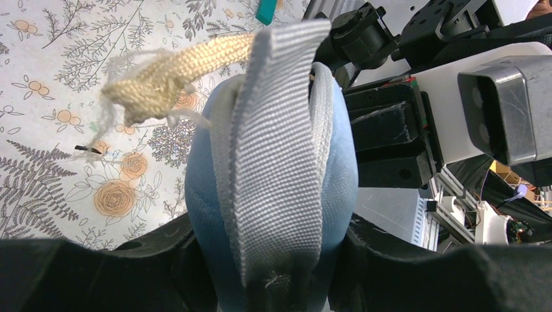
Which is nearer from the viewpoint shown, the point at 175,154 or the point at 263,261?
the point at 263,261

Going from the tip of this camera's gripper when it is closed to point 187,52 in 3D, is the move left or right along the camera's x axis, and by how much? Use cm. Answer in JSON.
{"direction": "left", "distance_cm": 2.0}

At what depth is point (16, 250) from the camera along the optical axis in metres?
0.034

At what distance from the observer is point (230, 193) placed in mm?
65

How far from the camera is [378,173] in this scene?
6.73 inches

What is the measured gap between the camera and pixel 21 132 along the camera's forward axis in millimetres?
263

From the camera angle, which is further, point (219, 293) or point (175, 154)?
point (175, 154)

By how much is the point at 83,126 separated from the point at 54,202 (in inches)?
3.21

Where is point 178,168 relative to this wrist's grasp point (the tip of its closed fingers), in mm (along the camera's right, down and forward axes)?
(-121, -7, 199)

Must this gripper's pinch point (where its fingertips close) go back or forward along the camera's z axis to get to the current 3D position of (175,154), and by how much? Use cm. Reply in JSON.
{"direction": "forward", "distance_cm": 19.9}

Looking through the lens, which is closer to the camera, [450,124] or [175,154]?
[450,124]

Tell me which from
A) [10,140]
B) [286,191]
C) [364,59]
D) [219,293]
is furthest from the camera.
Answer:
[364,59]

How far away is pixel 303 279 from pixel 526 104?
0.113m

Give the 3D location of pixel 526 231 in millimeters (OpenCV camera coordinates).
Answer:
(726, 211, 807)

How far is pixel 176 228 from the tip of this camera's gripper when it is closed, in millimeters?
67

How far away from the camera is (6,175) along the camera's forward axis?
0.253 metres

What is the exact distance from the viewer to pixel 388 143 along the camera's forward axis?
160 mm

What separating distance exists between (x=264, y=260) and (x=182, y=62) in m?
0.052

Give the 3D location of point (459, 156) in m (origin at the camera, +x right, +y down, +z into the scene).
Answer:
(0.108, -0.001, 0.165)

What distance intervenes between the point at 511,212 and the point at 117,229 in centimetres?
139.9

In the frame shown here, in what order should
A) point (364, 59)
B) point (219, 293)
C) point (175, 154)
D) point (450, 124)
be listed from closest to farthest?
point (219, 293) < point (450, 124) < point (175, 154) < point (364, 59)

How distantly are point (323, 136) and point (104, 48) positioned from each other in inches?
13.43

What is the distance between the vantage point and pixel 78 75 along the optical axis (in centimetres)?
29.6

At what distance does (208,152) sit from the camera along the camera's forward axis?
6.8 centimetres

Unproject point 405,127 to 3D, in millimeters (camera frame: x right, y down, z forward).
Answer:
(70, -17, 152)

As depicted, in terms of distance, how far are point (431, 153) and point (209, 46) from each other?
145 millimetres

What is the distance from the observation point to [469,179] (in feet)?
4.670
